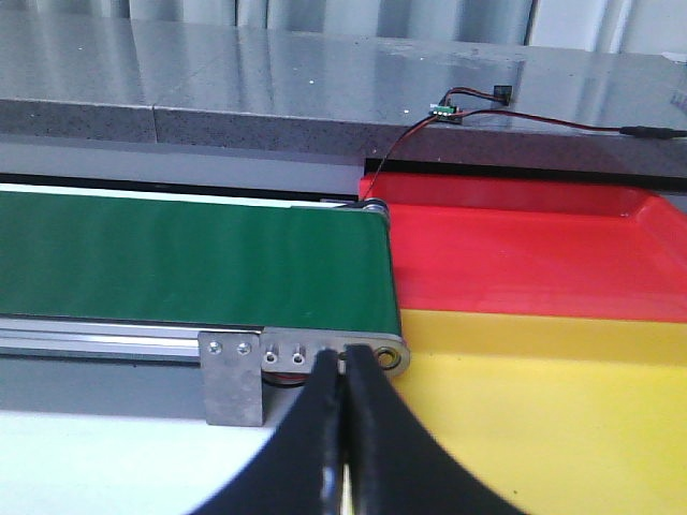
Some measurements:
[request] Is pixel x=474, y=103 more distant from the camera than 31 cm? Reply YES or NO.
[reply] YES
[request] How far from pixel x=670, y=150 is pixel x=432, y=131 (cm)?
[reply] 24.3
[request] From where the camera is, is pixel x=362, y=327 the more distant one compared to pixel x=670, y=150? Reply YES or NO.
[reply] NO
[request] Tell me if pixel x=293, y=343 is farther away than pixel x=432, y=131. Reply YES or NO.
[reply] NO
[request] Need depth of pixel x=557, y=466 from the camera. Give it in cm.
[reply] 29.9
